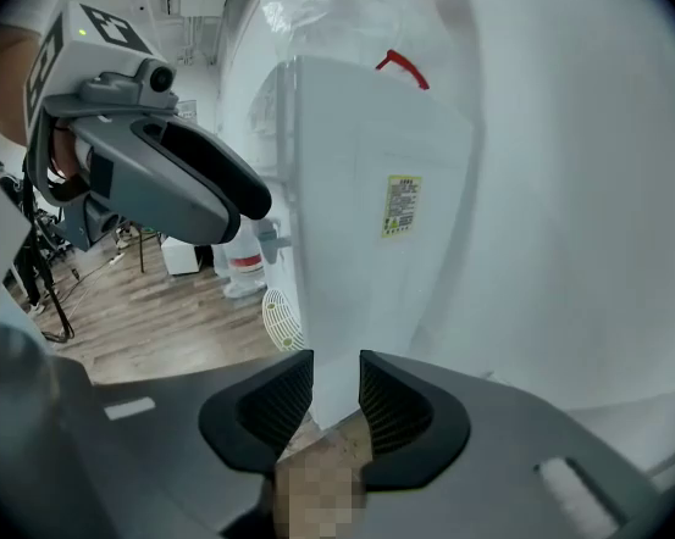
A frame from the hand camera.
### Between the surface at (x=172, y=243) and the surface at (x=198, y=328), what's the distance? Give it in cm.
73.5

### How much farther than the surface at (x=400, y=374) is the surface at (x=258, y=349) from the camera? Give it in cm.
67.6

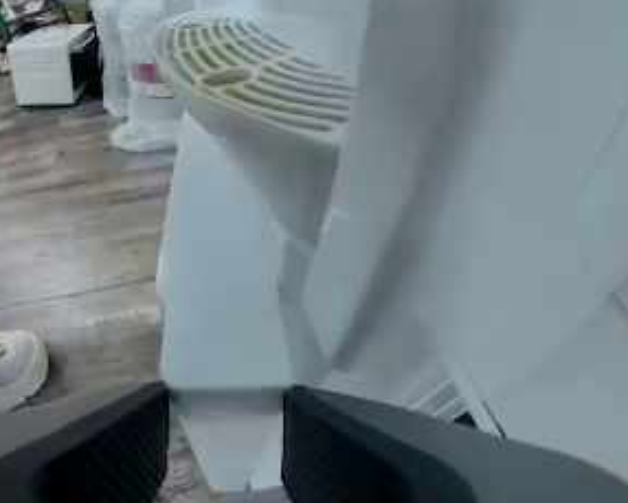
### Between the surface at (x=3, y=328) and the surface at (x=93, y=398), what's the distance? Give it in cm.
56.2

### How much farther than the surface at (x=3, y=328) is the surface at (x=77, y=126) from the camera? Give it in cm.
48.4

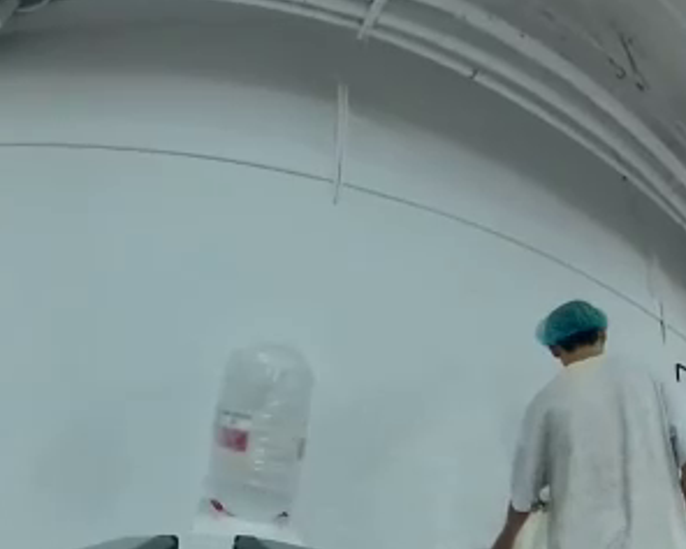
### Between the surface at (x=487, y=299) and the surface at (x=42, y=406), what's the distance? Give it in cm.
175.0

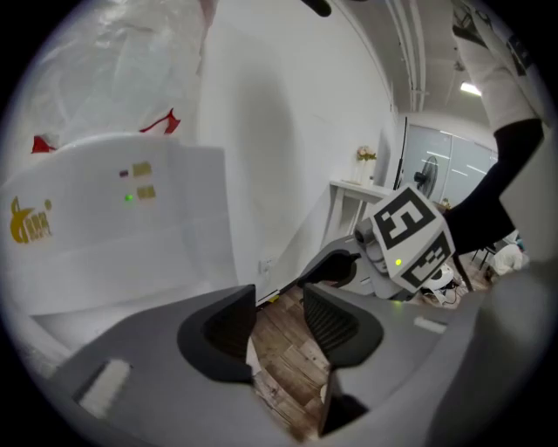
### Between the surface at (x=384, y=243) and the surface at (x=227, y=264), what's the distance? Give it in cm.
47.0

